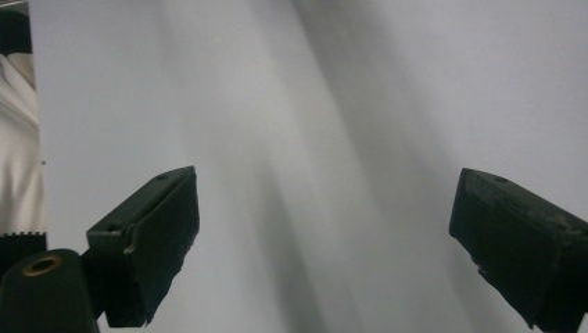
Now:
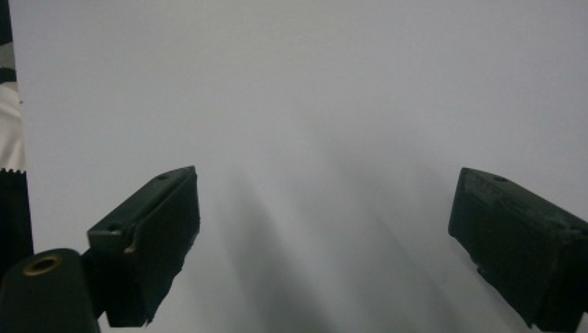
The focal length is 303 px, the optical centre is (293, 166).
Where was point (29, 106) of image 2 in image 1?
[53, 170]
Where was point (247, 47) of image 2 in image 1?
[303, 164]
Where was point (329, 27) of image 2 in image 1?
[399, 162]
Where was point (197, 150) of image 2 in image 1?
[232, 303]
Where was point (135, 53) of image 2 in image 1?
[175, 126]
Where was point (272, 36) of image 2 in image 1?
[334, 156]
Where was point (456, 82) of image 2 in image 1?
hidden
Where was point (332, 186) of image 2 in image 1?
out of view
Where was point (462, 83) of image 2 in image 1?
hidden
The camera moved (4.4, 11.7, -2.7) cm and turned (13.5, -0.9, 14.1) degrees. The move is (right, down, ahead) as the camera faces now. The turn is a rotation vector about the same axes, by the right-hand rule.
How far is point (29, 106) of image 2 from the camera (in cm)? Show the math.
Same point in image 1: (53, 170)
Lens distortion: small
With the camera's turn undone = (53, 170) rotated by (-13.5, 0.9, -14.1) degrees = (65, 303)
Parallax in y = 303 - 106 = 197 px
Pixels from centre = 303 - 166 = 137 px
Depth = (focal length * move down - pixels from centre * move ahead) / parallax = (303 * 11.7 - 137 * (-2.7)) / 197 = (3545.1 - (-369.9)) / 197 = 3915 / 197 = 19.9 cm
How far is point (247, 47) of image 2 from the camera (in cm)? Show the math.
Same point in image 1: (303, 164)
Lens distortion: small
With the camera's turn undone = (303, 164) rotated by (-13.5, 0.9, -14.1) degrees = (316, 233)
Parallax in y = 233 - 47 = 186 px
Pixels from centre = 233 - 166 = 67 px
Depth = (focal length * move down - pixels from centre * move ahead) / parallax = (303 * 11.7 - 67 * (-2.7)) / 186 = (3545.1 - (-180.9)) / 186 = 3726 / 186 = 20.0 cm
